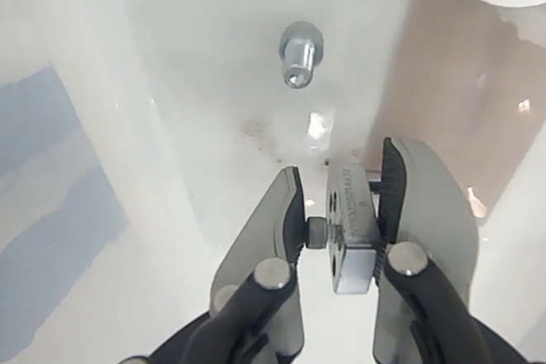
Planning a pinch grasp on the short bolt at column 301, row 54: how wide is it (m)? Roughly 0.013 m.
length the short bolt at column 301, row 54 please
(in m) It's 0.019 m long.
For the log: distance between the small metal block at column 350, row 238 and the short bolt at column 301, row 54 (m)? The distance is about 0.054 m.
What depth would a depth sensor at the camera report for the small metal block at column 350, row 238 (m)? That's 0.109 m.
